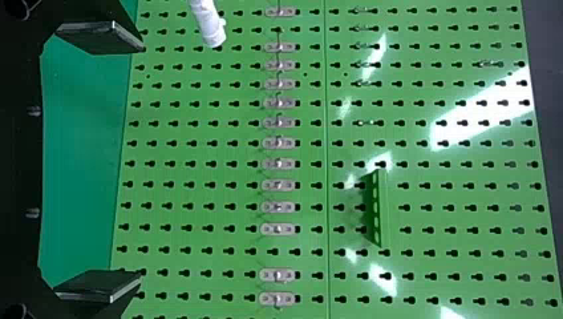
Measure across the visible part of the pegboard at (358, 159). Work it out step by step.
Real size ≈ 99.0 cm
Endpoints: (122, 159), (541, 159)
Size in the image = 541 - 122 = 419 px
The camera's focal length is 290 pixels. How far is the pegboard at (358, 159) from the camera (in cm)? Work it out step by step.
Distance = focal length · real size / size in the image = 290 · 99.0 / 419 = 68.5 cm
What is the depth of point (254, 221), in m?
0.66
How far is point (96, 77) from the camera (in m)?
0.61
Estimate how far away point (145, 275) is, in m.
0.65
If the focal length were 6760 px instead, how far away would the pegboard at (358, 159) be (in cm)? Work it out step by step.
Distance = focal length · real size / size in the image = 6760 · 99.0 / 419 = 1597.2 cm
